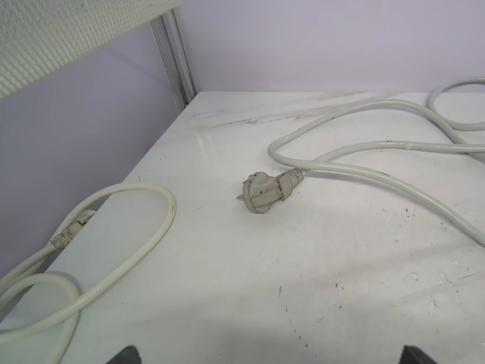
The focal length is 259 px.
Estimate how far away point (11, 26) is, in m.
0.124
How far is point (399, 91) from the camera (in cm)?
39.5
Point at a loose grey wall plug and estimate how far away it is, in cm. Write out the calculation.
Position in the image: (267, 191)
Endpoints: (244, 202), (296, 168)
Apparent size = sqrt((296 - 244)**2 + (202 - 168)**2) = 62 px
Actual size ~ 5.5 cm
Depth = focal length * actual size / apparent size = 259 * 5.5 / 62 = 23.0 cm
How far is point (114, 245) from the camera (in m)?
0.233
